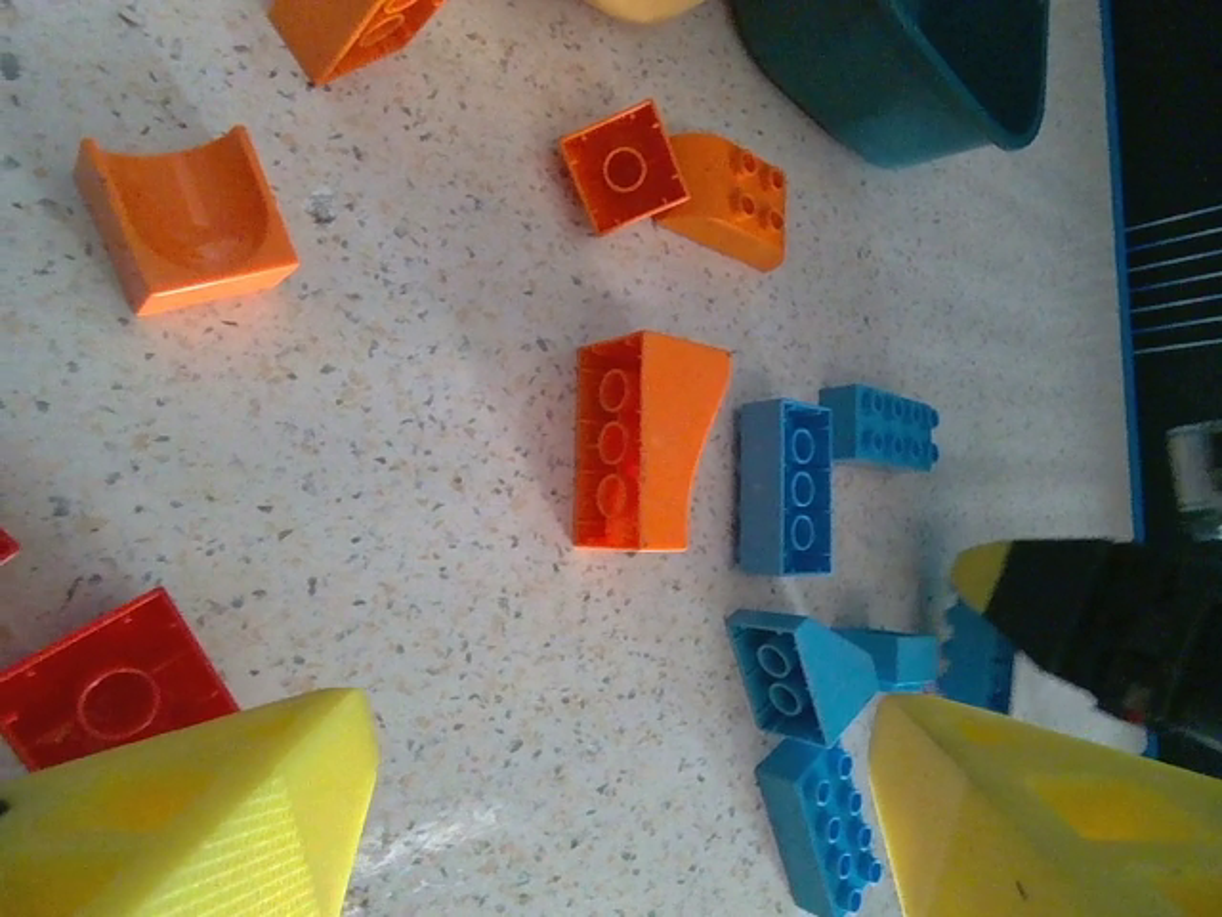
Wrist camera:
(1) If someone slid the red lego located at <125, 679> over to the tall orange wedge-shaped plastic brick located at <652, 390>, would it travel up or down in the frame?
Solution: up
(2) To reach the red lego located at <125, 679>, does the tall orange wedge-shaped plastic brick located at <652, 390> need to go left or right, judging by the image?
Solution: left
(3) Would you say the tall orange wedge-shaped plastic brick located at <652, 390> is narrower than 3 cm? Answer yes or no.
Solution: No.
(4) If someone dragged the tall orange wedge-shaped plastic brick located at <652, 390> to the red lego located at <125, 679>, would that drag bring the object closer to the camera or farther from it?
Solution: closer
